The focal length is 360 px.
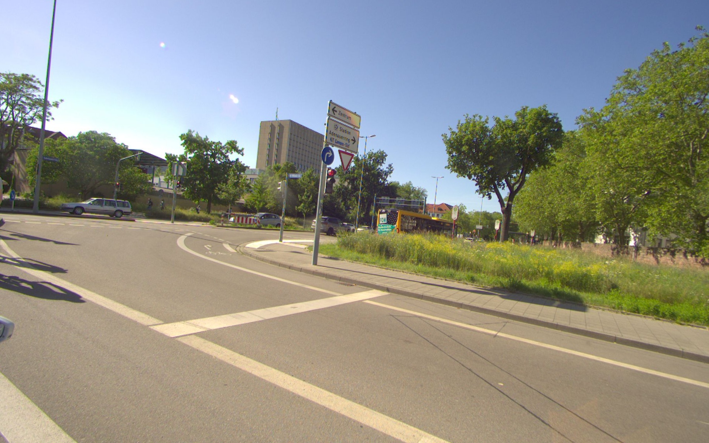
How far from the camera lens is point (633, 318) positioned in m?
9.01

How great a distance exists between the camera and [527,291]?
423 inches

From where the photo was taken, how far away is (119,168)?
127ft

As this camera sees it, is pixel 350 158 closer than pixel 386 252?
Yes

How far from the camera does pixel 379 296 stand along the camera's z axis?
29.0ft

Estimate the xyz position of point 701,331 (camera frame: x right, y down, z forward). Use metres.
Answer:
(7.85, 2.20, 8.30)

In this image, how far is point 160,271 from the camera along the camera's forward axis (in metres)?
8.40

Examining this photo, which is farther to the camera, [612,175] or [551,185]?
[551,185]

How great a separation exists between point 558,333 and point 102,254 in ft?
36.7

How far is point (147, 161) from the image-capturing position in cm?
7677

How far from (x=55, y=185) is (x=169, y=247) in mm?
45784

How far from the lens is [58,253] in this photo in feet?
29.7

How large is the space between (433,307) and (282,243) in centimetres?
1182

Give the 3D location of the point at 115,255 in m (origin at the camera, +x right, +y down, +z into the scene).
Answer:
(-6.52, 0.63, 9.86)

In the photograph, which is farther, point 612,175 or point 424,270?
point 612,175

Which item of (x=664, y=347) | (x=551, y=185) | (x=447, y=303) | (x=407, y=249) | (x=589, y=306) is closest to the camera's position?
(x=664, y=347)

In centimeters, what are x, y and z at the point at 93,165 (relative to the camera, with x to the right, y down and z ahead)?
(-2661, -641, 3688)

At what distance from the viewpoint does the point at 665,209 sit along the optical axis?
28226 millimetres

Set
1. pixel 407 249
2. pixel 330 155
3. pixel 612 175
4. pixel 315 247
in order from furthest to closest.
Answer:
pixel 612 175 > pixel 315 247 > pixel 407 249 > pixel 330 155

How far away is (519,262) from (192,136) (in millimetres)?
49533

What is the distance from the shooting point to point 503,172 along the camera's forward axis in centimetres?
2413

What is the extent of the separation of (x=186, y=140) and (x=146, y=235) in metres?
39.7

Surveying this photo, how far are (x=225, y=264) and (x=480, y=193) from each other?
1932 cm
